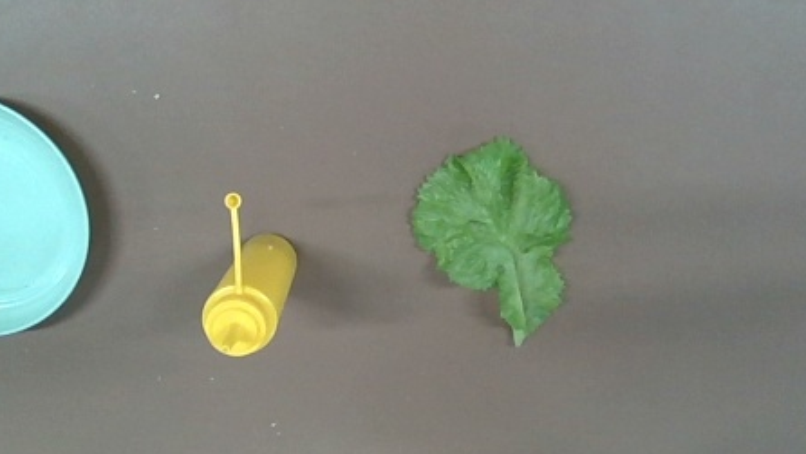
1. To set a cup at the far right of the pair in the image, next to which object should it go, the crinkled green lettuce leaf seen at (494, 228) or the yellow squeeze bottle seen at (250, 297)?
the crinkled green lettuce leaf
2. Would a coin placed midway between the yellow squeeze bottle seen at (250, 297) and the crinkled green lettuce leaf seen at (494, 228) be on the right of the crinkled green lettuce leaf seen at (494, 228) in the photo?
no
